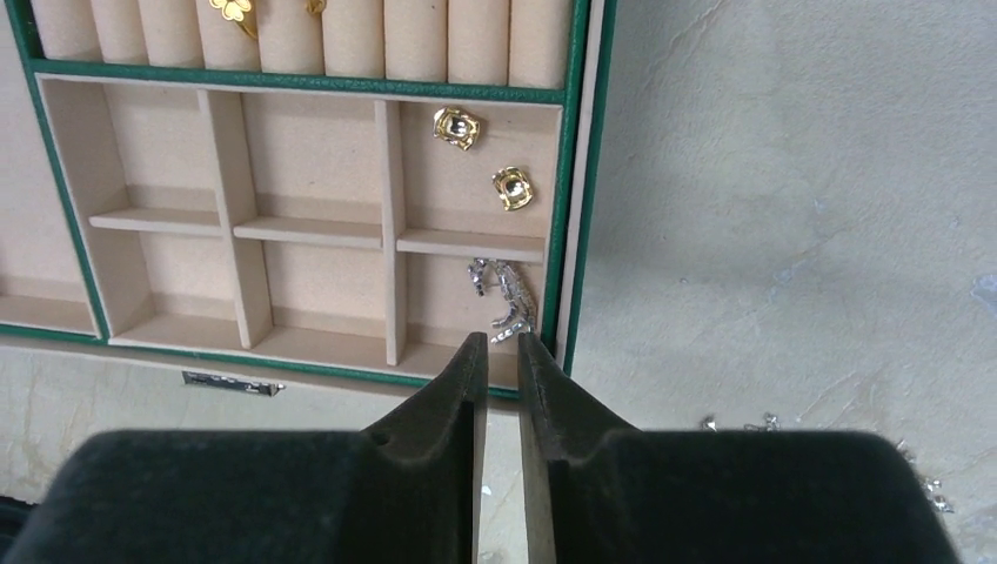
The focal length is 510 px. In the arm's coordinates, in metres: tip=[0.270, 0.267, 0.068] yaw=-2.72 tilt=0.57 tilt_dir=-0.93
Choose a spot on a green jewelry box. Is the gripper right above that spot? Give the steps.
Green jewelry box: pixel (247, 220)
Spot straight below the gripper: (509, 322)
Error right in the picture ~ -0.081 m
Error up in the picture ~ 0.033 m
Picture right, in the arm's axes = (cos(yaw), sin(yaw)) = (cos(-2.72), sin(-2.72)) = (-0.912, -0.409)
Picture up, in the arm's axes = (-sin(yaw), cos(yaw)) = (0.409, -0.912)
Move = error right * picture right + error up * picture up = -0.081 * (-0.912, -0.409) + 0.033 * (0.409, -0.912) = (0.087, 0.003) m
New position = tip + move = (0.270, 0.267) + (0.087, 0.003) = (0.357, 0.270) m
Distance to move = sqrt(0.087**2 + 0.003**2) = 0.087 m
Lined up (within 0.02 m)? 0.087 >= 0.02, so no
